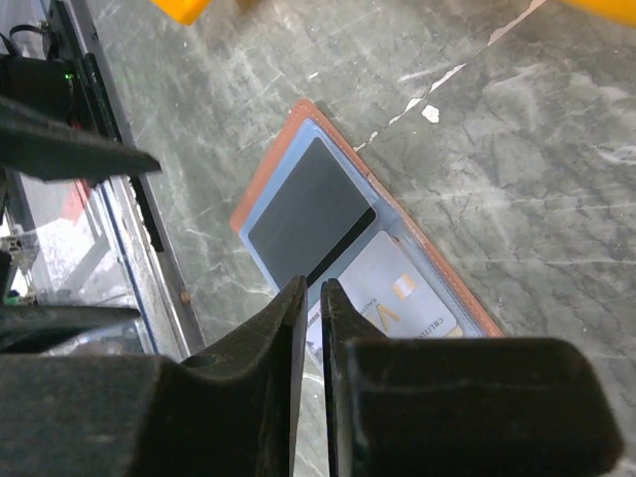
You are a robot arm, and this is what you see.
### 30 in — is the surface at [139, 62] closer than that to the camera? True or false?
true

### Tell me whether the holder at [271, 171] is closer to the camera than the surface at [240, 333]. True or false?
false

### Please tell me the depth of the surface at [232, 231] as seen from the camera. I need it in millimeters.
289 mm

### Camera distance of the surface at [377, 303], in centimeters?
19.4 cm

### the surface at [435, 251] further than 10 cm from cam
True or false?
true

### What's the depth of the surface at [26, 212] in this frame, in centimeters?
74.4 cm

